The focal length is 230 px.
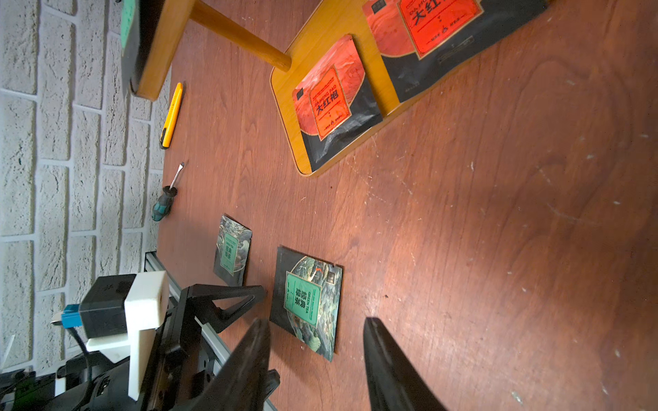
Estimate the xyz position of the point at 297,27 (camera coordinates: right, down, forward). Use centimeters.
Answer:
(-2.1, -17.6, 25.1)

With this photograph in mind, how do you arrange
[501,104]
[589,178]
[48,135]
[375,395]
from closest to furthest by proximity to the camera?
[375,395]
[589,178]
[501,104]
[48,135]

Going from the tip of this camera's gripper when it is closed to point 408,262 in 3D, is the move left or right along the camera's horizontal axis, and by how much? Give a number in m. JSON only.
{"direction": "right", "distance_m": 0.067}

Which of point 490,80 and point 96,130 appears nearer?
point 490,80

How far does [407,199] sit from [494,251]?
0.195ft

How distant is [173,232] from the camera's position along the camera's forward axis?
50.7 centimetres

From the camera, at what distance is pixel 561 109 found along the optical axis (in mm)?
121

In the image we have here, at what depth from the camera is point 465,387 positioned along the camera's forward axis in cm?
14.7

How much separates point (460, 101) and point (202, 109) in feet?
1.36

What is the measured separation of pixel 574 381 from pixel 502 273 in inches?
2.11

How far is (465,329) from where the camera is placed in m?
0.15

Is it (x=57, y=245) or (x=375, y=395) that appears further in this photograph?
(x=57, y=245)

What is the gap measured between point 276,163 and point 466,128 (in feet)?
0.63

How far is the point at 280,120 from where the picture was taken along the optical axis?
27.1cm

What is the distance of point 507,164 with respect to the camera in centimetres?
13.5

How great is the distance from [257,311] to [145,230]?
1.724 feet

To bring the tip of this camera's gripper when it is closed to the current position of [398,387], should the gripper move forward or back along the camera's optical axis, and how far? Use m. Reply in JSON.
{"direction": "back", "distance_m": 0.034}

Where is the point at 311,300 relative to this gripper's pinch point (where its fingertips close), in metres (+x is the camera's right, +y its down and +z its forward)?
(-0.007, 0.042, 0.135)

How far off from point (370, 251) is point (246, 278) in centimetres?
19.2

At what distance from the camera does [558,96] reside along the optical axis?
0.12 m

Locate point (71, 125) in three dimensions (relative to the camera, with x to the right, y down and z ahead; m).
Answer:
(-0.531, -0.152, 0.496)

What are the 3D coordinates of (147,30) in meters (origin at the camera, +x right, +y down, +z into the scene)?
(-0.085, -0.080, 0.115)

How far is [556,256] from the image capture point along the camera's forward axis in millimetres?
122

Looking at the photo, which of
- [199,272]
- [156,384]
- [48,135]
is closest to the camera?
[156,384]

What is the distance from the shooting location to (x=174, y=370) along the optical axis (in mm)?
221

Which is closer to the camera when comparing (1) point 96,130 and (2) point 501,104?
(2) point 501,104

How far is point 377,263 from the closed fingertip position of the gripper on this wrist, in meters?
0.10
